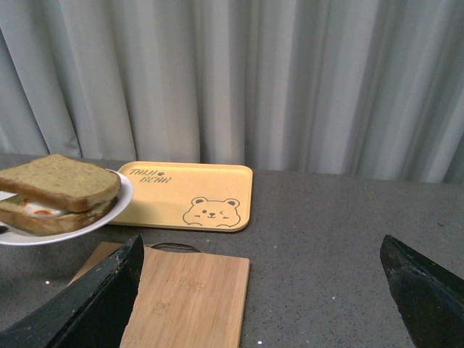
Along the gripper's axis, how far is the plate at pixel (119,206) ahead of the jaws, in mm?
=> 258
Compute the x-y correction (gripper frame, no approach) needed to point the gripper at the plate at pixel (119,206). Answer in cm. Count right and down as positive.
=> (-16.9, 17.2)
